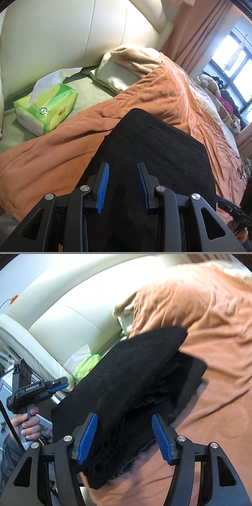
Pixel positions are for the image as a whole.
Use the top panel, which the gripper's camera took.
Compared with the pillow @ x=116, y=75, is the green tissue pack @ x=47, y=110 closer to the camera? True or false? Answer: True
Find the distance between the black pants @ x=151, y=147 and the camera. I need it in centimetres. Answer: 21
What distance is there between the black pants @ x=151, y=147 and the pillow @ x=116, y=75? I need it in centimetres. Answer: 28
Range to point x=70, y=114? I need it in centimetres. Answer: 27
Give me the direct distance from point x=49, y=84 to the green tissue pack @ x=47, y=110. I need it in centimetres. Answer: 5
Estimate the true distance between point x=25, y=168 and point x=44, y=117. I need it in centimetres. Answer: 9
depth from camera for point x=44, y=117
I need it in centimetres. Answer: 17
